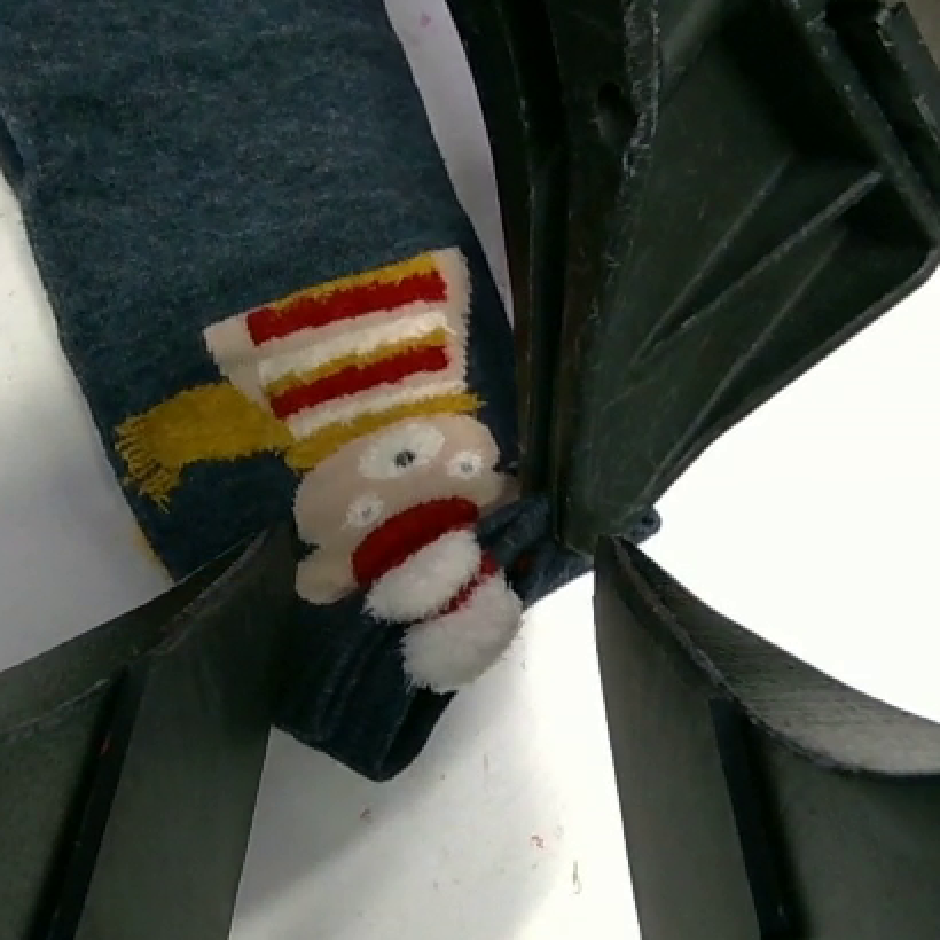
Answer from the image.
The navy sock at pixel (x=179, y=72): nearer than 1.9 in to the end effector's fingertips? Reply YES or NO.
NO
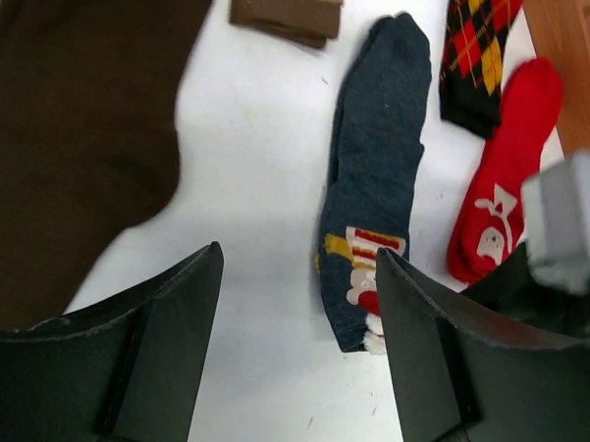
The red sock at pixel (x=489, y=223): nearer than 6 in to the end effector's fingertips? Reply YES or NO.
NO
